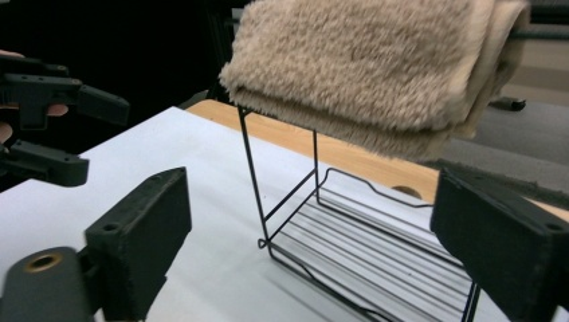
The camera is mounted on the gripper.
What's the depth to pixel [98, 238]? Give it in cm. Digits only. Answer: 6.1
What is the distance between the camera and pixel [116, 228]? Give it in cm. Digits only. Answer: 6.4
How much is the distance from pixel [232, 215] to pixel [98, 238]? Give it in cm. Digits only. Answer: 35.3
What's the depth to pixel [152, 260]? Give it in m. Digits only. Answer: 0.073
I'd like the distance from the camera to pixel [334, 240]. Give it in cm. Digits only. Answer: 35.9
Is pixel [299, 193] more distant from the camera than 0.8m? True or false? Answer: false
